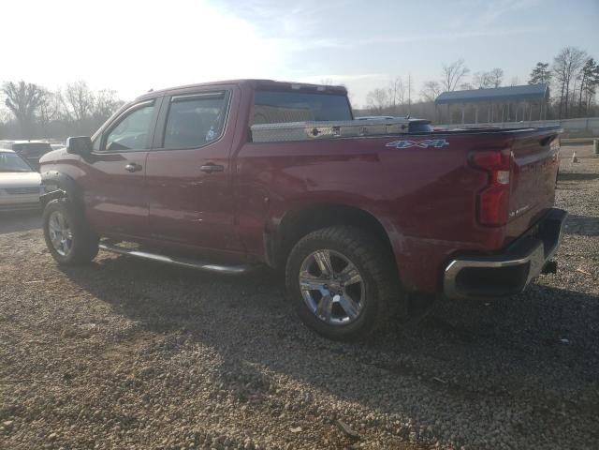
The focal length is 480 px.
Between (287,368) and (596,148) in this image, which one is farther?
(596,148)

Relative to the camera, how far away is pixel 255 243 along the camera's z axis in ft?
13.4

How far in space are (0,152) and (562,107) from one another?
209 feet

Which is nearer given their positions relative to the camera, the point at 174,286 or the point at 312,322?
the point at 312,322

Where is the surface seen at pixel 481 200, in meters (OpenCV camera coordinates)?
(1.09, -0.15, 2.87)

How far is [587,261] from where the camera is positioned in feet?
17.4

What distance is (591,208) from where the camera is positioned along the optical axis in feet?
26.7

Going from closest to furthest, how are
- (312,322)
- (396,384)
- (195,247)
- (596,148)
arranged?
1. (396,384)
2. (312,322)
3. (195,247)
4. (596,148)

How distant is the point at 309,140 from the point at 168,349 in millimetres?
1906

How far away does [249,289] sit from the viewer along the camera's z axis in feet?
16.3

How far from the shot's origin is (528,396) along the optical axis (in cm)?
288

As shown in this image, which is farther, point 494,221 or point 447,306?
point 447,306

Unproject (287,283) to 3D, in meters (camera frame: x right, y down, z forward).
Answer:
(-0.09, 0.47, 3.85)

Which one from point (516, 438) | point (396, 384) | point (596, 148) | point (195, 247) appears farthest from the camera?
point (596, 148)

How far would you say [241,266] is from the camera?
421 cm

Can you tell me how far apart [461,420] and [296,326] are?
1652 millimetres

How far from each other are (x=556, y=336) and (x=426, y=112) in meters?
58.7

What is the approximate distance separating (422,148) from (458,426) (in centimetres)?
162

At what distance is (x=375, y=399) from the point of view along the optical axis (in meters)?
2.92

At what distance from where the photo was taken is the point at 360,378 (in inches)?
125

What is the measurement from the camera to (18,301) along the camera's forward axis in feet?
15.9

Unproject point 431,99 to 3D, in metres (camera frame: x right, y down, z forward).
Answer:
(17.50, -16.51, 63.59)

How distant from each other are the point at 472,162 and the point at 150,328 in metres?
2.86
